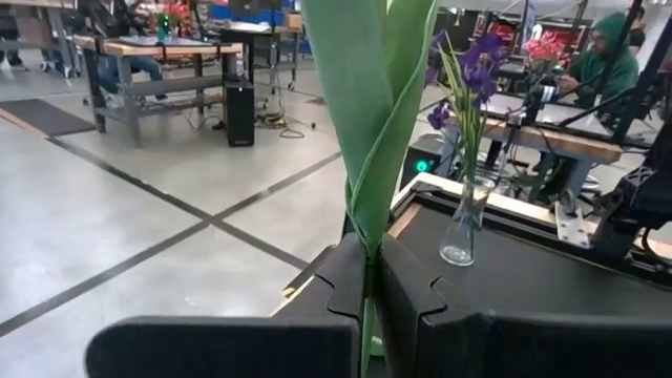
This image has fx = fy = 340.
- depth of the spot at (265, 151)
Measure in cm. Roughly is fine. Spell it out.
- Three hundred forty-five centimetres
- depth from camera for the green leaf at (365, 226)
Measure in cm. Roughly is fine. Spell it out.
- Ten centimetres
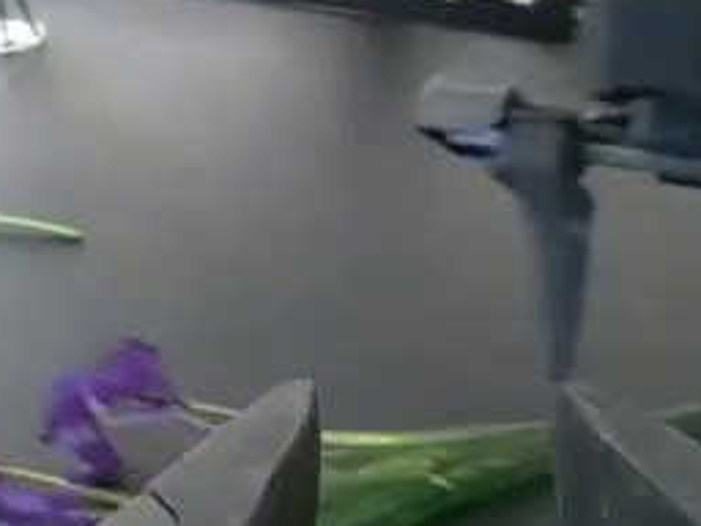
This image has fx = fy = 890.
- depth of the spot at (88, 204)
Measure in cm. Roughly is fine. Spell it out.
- Forty-eight centimetres
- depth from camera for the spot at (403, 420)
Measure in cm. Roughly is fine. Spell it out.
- Thirty-six centimetres
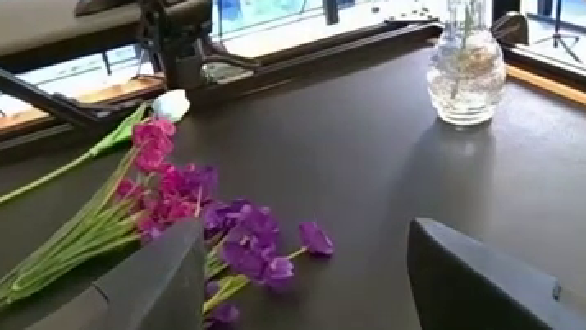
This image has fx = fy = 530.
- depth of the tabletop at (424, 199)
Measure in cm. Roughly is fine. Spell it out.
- Forty-four centimetres
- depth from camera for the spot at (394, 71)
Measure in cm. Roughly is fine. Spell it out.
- Sixty-nine centimetres
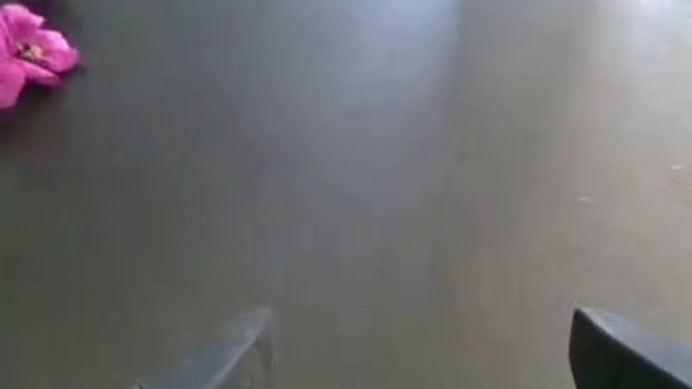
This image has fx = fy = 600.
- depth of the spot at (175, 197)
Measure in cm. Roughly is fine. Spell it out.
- Twenty centimetres
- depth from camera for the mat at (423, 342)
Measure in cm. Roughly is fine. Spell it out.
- Seventeen centimetres
